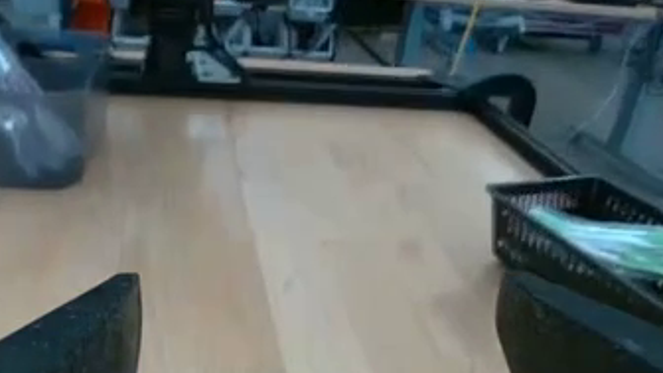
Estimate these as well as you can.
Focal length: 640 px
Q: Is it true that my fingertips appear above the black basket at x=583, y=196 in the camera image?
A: No.
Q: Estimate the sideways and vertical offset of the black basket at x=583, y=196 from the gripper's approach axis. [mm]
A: 235 mm to the right, 118 mm down.
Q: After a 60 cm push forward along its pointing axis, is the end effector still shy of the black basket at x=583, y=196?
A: no
